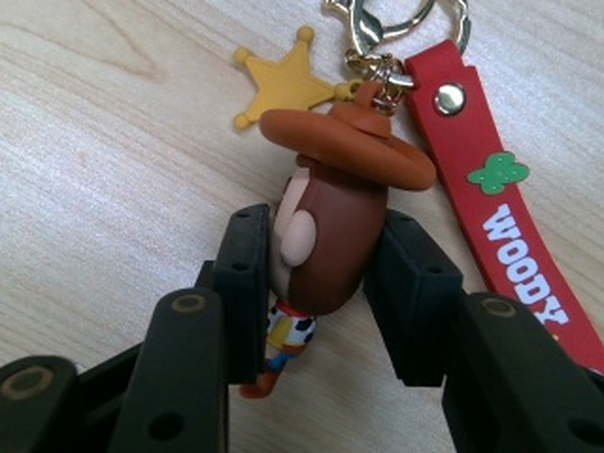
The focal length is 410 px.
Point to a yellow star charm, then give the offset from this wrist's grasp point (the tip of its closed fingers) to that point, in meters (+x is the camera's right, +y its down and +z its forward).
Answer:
(289, 80), offset (-0.008, -0.043, -0.009)

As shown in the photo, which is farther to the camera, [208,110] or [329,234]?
[208,110]

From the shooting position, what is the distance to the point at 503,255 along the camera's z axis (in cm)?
10.5

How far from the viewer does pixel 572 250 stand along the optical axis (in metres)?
0.112

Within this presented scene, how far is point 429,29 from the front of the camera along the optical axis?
10.4 centimetres

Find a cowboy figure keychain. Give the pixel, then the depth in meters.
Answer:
(331,227), 0.077 meters

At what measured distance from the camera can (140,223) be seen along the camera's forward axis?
10.7 cm

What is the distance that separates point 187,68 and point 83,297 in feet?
0.219

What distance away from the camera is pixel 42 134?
0.103 m

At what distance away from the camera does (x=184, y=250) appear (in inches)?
4.26

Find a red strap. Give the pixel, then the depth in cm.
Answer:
(508, 218), 10.5 cm

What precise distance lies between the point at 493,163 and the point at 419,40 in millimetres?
36

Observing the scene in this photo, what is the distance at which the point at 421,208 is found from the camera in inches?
4.32

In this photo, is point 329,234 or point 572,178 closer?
point 329,234

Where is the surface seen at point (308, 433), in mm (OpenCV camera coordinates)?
(2, 59, 117)

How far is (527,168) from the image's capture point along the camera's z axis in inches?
4.10

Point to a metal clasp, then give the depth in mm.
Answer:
[378,29], 103 mm

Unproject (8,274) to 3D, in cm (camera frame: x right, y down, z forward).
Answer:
(-8.0, 1.3, 10.7)

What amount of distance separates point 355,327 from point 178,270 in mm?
51

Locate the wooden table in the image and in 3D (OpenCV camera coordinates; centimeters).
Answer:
(29, 189), at (-7.2, -1.0, 10.5)
